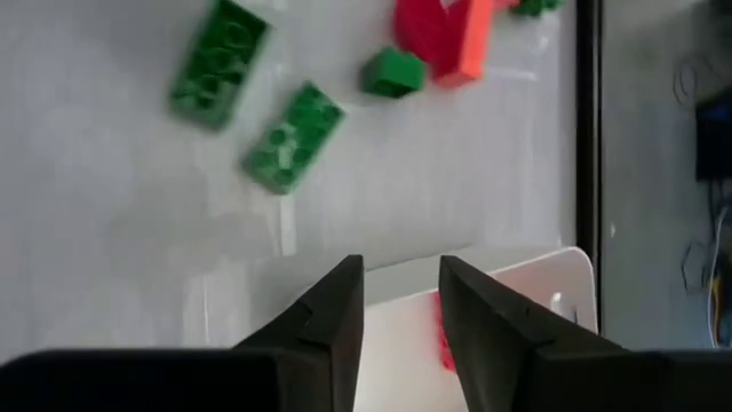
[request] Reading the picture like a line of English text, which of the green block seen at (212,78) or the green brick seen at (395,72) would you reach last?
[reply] The green brick
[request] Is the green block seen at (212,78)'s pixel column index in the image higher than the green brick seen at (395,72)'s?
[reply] No
